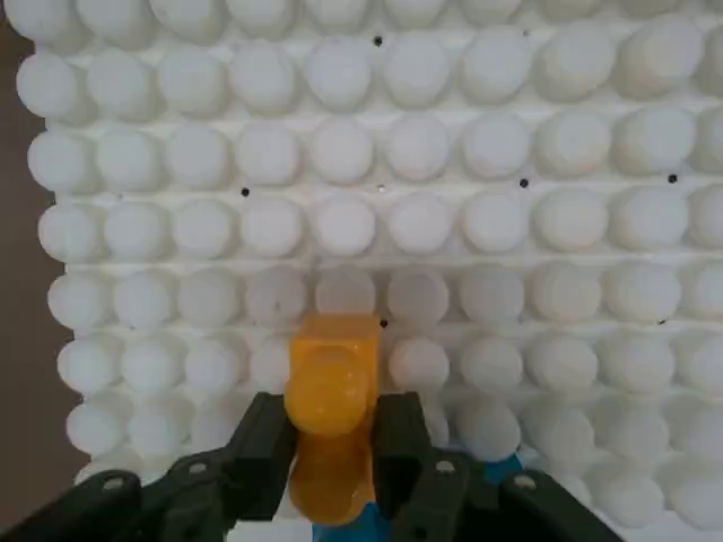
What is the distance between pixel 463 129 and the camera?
18.4 cm

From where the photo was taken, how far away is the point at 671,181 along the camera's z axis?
18.8cm

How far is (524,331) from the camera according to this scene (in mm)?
197

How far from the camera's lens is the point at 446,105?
0.18m

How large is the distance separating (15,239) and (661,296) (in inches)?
12.57

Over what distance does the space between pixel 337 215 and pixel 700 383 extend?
0.561ft

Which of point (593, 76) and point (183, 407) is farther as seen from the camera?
point (183, 407)

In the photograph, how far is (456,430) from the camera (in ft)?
0.66

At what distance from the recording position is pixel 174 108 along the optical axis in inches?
7.36

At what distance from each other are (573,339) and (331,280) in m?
0.11

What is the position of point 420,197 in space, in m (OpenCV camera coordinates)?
(0.023, -0.033, 0.182)

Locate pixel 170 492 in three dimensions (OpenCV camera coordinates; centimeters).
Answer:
(-4.1, 4.6, 9.2)

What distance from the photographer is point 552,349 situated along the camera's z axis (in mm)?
187

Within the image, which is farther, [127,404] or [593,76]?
[127,404]

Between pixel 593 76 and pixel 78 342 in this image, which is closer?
pixel 593 76

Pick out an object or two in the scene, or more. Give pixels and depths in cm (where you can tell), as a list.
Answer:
- yellow block (331, 394): 12.2 cm
- blue block (374, 522)
- white baseplate (452, 171): 18.9 cm

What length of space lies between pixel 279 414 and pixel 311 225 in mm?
92

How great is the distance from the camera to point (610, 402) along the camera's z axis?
19.3 centimetres
